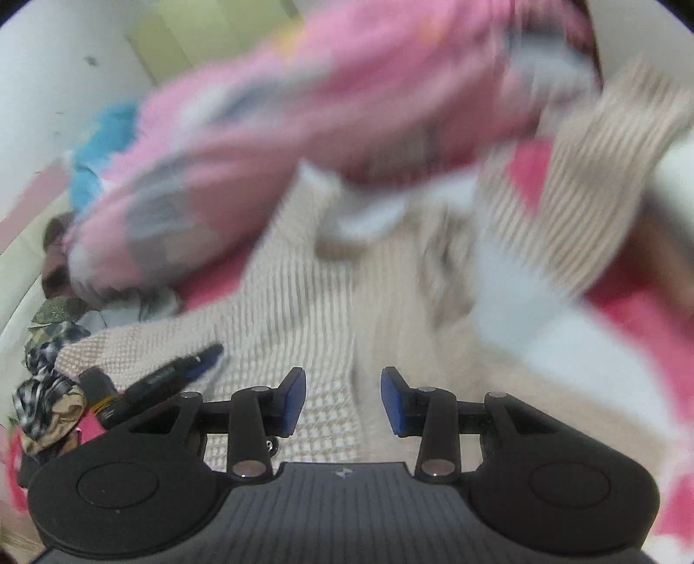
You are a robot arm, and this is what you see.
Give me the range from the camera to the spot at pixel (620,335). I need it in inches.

8.5 in

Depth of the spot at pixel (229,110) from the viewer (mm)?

387 mm

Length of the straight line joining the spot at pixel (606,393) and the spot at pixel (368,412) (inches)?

7.6 in

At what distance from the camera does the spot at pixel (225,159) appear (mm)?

412 mm

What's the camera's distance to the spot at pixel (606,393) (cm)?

16.8 cm

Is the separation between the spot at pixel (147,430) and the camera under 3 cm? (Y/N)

N

